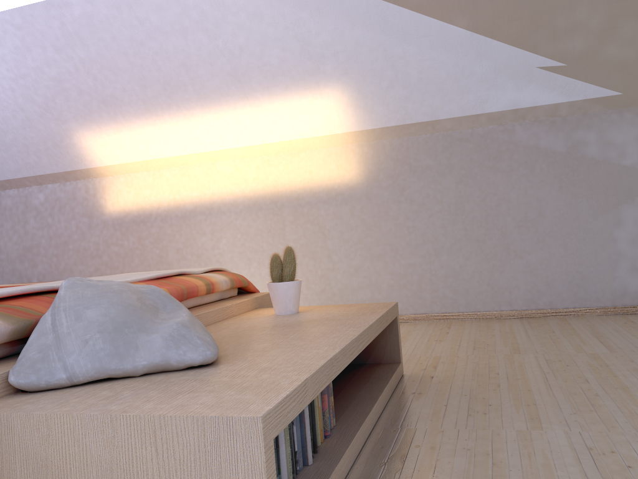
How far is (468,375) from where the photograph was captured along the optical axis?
7.32 ft

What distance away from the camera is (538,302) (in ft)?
11.4

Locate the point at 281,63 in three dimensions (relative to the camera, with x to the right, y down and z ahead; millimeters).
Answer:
(-232, -1104, 3464)

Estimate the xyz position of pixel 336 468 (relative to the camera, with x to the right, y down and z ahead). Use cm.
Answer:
(4, 53, 129)

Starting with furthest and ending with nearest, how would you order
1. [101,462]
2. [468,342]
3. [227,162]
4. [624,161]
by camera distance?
[227,162]
[624,161]
[468,342]
[101,462]

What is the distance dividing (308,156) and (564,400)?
2.52 metres

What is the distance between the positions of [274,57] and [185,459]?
9.57ft

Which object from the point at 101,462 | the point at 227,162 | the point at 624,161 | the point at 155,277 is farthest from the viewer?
the point at 227,162

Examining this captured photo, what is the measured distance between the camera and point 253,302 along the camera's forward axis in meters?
2.49

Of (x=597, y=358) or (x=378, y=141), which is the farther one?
(x=378, y=141)

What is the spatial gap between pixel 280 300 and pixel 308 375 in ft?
3.42

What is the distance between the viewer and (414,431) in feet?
5.39

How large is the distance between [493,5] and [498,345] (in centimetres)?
183

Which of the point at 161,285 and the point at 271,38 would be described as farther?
the point at 271,38

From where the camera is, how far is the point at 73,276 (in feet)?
14.7

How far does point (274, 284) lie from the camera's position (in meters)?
2.19

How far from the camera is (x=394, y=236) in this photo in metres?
3.74

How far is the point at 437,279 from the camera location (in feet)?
12.0

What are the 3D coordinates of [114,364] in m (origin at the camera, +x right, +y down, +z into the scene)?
(-0.46, 0.28, 1.25)

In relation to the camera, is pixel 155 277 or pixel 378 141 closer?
pixel 155 277

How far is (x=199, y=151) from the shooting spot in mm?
4058

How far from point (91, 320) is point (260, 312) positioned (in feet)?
3.57

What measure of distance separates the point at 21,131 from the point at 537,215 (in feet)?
12.3
